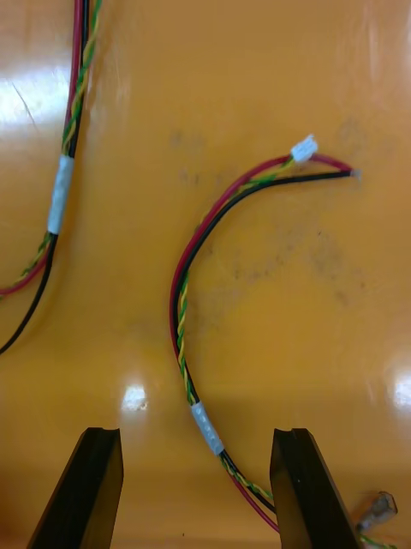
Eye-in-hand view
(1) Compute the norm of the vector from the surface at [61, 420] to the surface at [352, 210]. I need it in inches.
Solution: Close to 5.2 inches.
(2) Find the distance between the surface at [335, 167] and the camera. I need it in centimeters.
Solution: Somewhere near 9.8 centimeters.
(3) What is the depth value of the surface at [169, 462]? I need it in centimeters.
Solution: 13.7 centimeters from the camera.
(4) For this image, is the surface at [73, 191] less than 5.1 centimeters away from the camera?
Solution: no
